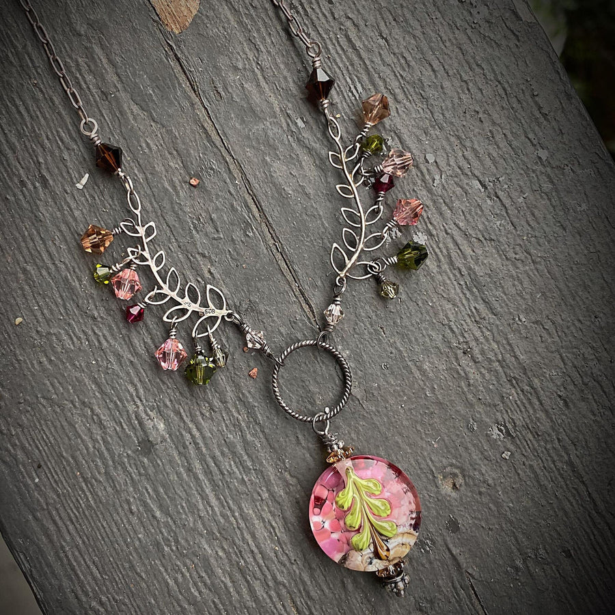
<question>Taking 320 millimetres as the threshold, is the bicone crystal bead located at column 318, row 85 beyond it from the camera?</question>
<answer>Nope</answer>
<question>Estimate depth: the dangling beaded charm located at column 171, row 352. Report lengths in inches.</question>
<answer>I'd estimate 6.1 inches.</answer>
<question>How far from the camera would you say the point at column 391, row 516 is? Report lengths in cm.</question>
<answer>About 15.5 centimetres.</answer>
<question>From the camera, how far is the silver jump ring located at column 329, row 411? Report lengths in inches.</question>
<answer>Roughly 6.2 inches.</answer>
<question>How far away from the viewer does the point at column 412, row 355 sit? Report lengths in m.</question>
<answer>Roughly 0.163 metres from the viewpoint.</answer>
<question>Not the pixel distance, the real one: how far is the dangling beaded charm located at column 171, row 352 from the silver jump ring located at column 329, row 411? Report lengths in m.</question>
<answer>About 0.035 metres, straight-line.</answer>
